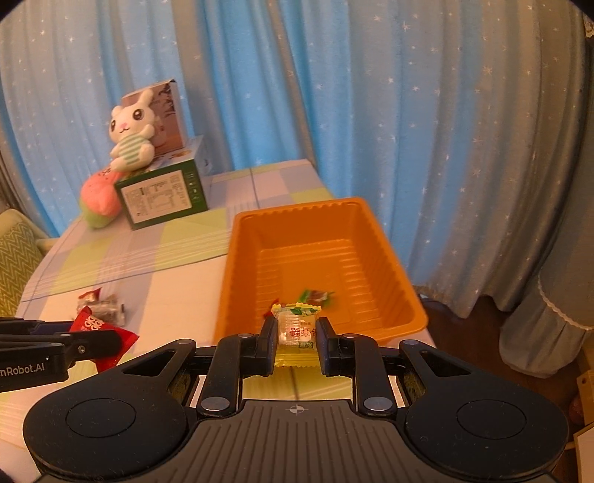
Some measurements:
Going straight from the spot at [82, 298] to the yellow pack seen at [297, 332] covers 43.2 cm.
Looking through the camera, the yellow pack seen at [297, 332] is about 13.6 cm away.
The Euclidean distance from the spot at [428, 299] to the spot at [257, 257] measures 111.7 cm.
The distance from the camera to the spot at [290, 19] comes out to 55.8 cm.
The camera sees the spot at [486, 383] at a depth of 5.6 cm.
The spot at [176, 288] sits 42.7 cm from the camera.
